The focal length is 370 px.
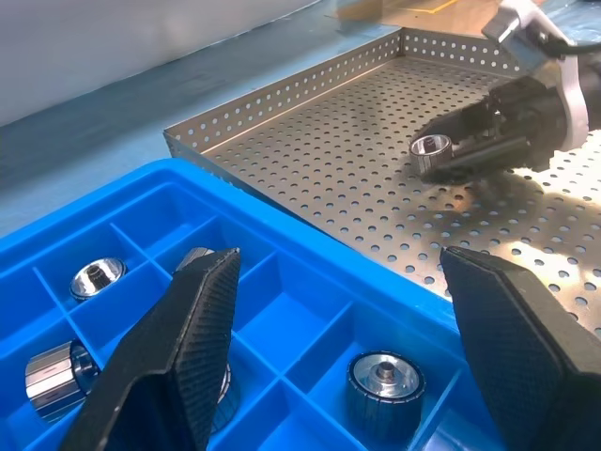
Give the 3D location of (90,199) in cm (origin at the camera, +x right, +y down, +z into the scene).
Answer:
(-13.9, -1.9, 24.0)

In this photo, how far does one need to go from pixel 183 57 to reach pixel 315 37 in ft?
0.790

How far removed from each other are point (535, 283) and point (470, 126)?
26.8cm

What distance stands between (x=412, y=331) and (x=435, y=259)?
0.099 meters

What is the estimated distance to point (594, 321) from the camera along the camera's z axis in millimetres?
200

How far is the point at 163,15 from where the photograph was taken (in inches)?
23.09

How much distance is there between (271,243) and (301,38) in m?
0.581

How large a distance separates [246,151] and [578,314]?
12.25 inches

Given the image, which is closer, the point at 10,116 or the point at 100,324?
the point at 100,324

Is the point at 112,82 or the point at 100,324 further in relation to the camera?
the point at 112,82

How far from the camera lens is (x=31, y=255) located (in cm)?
22.3

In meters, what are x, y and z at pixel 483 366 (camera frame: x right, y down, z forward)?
(0.041, 0.031, 0.082)

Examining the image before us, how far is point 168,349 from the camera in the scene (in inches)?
2.49

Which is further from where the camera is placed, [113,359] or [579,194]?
[579,194]

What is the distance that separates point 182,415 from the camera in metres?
0.063

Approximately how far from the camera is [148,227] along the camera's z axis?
0.265 m

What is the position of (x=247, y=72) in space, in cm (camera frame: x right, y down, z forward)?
(-8.1, -24.0, 56.1)

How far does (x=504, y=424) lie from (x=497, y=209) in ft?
0.790

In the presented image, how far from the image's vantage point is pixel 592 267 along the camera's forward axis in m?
0.229

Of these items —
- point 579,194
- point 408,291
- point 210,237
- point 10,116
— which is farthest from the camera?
point 10,116

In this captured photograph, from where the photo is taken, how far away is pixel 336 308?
0.198 meters

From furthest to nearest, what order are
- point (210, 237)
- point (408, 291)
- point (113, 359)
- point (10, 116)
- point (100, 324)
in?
1. point (10, 116)
2. point (210, 237)
3. point (100, 324)
4. point (408, 291)
5. point (113, 359)

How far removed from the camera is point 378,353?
0.565 feet
